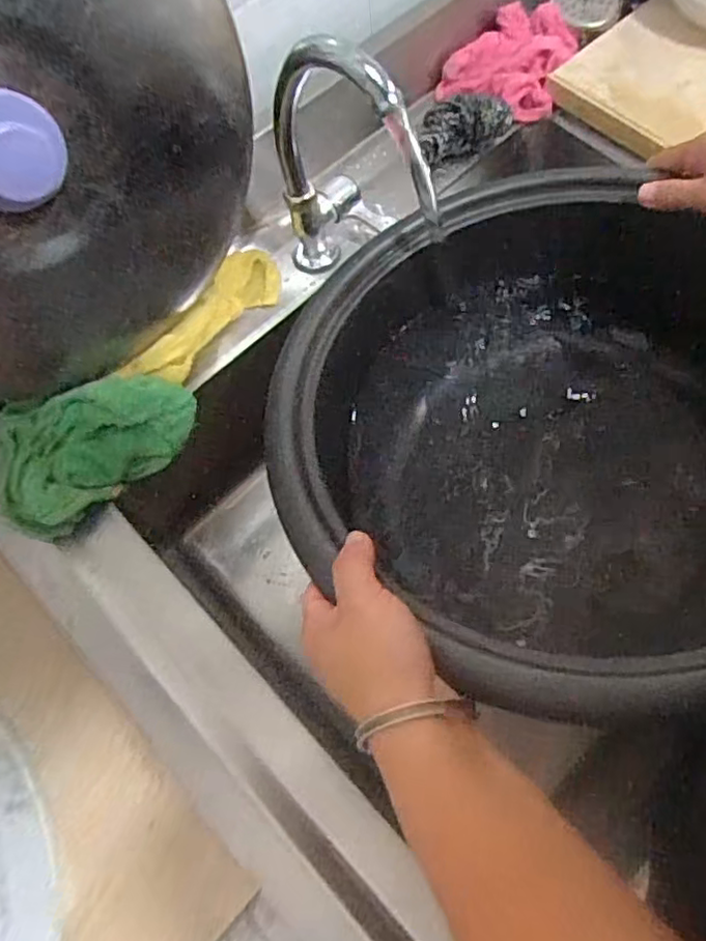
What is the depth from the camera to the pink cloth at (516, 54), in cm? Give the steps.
Opposite edges: (552, 1), (517, 122)
Physical size across the view ≈ 11.4 cm
Size in pixels = √((552 - 517)² + (122 - 1)²) = 126 px
Focal length ≈ 660 px
Distance from the camera = focal length · physical size / size in pixels = 660 · 11.4 / 126 = 59.7 cm
